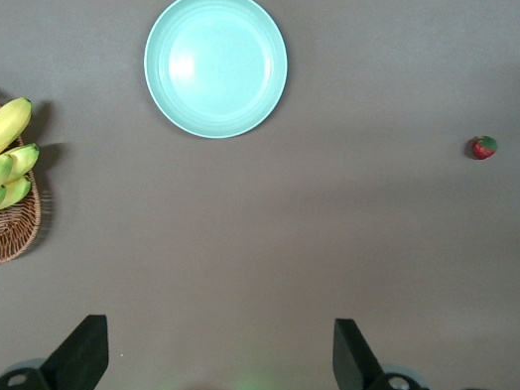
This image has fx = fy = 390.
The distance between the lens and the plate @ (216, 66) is 22 inches.
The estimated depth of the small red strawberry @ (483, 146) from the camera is 22 inches.
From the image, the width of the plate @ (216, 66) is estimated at 8 inches.
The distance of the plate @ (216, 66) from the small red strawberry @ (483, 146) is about 16 inches.
